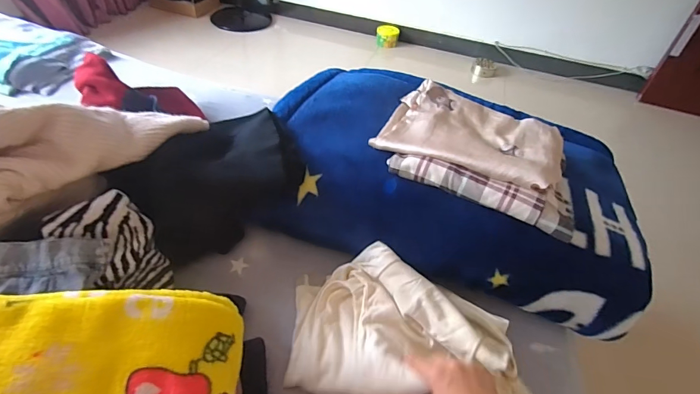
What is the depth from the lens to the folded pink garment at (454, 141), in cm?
66.3
